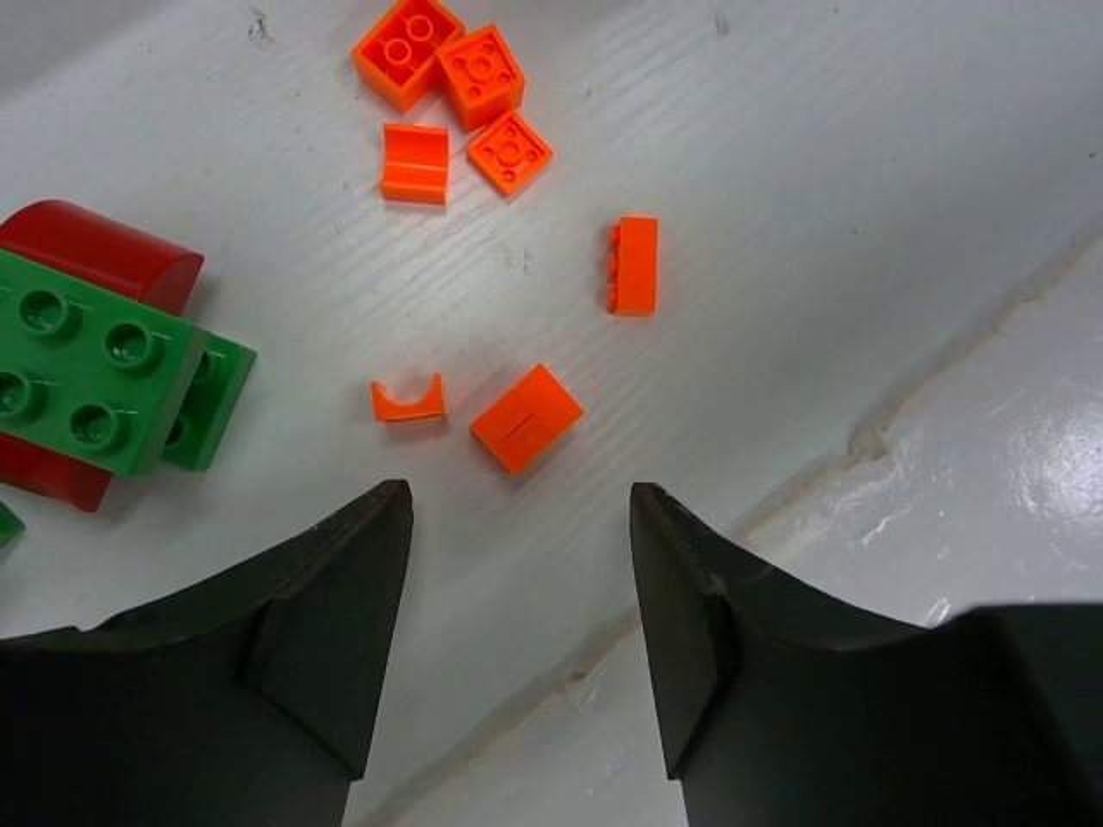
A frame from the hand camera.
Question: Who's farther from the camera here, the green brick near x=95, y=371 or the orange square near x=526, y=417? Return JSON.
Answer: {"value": "orange square"}

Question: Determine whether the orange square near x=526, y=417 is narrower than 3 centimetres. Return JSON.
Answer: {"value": true}

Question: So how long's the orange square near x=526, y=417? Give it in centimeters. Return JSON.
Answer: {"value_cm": 2.3}

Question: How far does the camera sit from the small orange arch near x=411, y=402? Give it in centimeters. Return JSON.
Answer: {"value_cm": 16.8}

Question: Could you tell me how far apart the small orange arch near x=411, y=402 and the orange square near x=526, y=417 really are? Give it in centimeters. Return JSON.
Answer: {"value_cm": 3.2}

